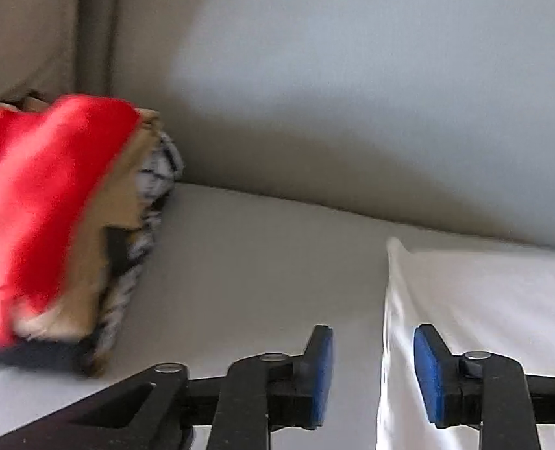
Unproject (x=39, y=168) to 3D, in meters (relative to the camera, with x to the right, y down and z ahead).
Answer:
(-0.191, -0.042, 0.350)

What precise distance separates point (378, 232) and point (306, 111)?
5.72 inches

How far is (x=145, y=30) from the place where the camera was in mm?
517

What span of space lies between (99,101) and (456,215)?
0.36 meters

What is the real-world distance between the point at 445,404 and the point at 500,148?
38.5 centimetres

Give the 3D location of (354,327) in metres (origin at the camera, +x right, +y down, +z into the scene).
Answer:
(0.056, 0.077, 0.354)

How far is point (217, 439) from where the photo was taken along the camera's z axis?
7.3 cm

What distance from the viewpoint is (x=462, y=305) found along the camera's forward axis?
355 mm

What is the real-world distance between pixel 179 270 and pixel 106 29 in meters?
0.33

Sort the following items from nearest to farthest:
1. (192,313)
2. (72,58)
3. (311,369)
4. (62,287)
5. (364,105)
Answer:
(311,369) < (62,287) < (192,313) < (364,105) < (72,58)

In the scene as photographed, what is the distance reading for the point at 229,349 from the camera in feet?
1.16

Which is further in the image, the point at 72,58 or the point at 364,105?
the point at 72,58

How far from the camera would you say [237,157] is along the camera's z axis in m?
0.52

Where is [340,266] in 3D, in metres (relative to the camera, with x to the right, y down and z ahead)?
(0.052, 0.035, 0.399)

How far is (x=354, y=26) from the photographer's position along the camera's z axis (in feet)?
1.42

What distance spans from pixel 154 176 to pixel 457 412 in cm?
41.0

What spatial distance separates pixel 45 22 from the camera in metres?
0.50

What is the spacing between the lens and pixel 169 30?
0.51 metres

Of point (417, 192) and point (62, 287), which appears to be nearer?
point (62, 287)

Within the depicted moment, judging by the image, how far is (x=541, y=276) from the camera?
0.36 meters

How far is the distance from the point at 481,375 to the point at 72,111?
0.39m

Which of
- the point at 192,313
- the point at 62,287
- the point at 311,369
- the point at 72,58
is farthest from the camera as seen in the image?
the point at 72,58

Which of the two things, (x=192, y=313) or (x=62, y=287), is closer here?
(x=62, y=287)
